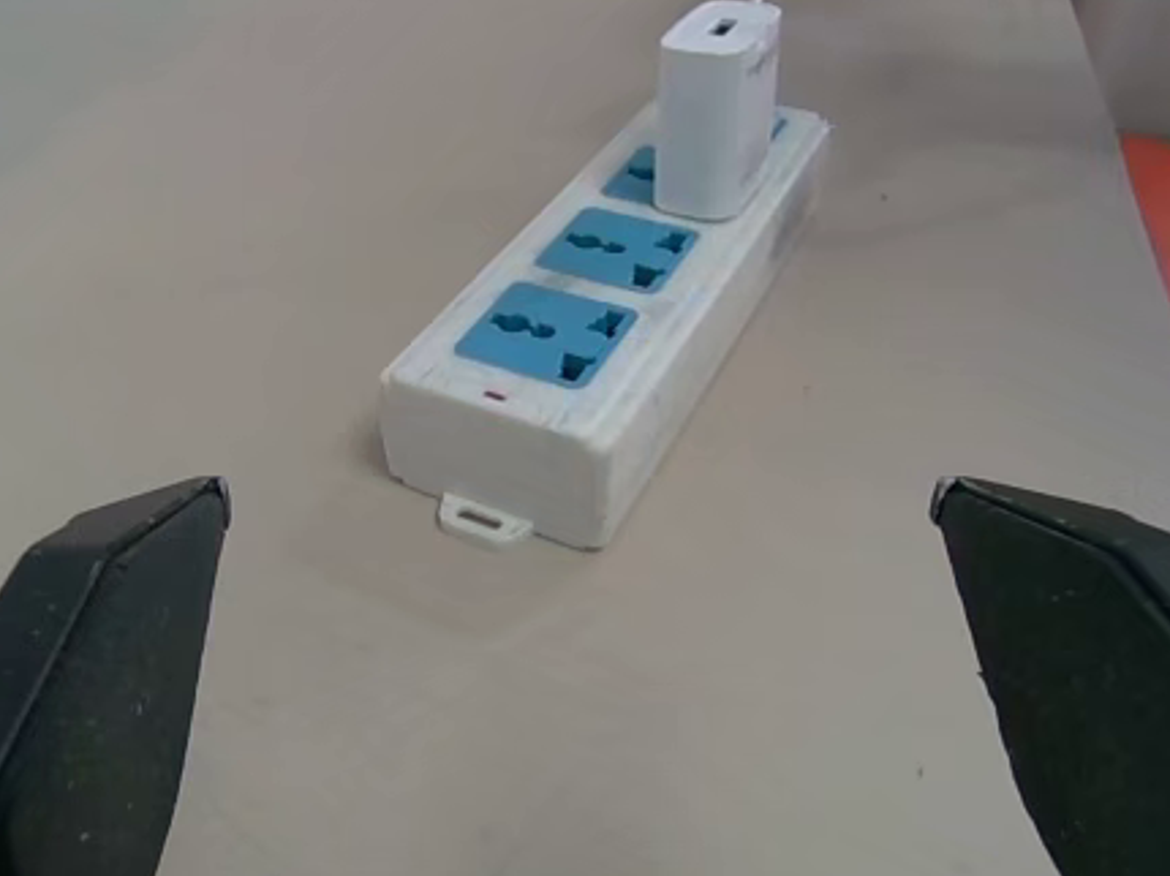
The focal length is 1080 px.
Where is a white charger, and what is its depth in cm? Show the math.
Position in the image: (722, 50)
Edge pixels: (713, 219), (721, 2)
Size in the image = √((721 − 713)² + (219 − 2)²) = 217 px
Real size ≈ 5.7 cm
Depth = focal length × real size ÷ size in the image = 1080 × 5.7 ÷ 217 = 28.4 cm
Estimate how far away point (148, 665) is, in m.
0.08
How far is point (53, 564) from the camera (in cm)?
7.5
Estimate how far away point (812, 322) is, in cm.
31.2
